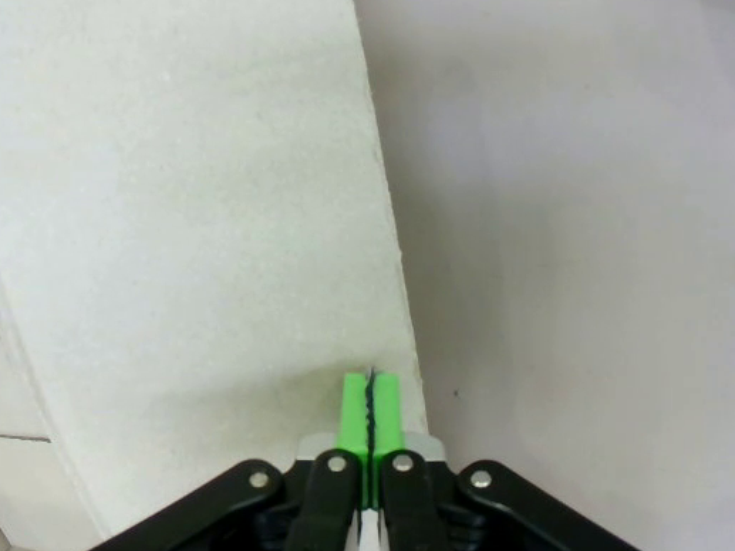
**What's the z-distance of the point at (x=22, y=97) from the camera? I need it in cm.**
10.9 centimetres

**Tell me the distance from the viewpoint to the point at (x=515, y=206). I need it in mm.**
204 millimetres

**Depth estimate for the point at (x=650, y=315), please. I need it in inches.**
8.3 inches

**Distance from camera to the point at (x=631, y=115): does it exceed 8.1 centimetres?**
yes

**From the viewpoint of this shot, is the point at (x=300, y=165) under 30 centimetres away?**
yes

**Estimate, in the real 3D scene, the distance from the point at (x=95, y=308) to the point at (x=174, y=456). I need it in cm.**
5.2 centimetres

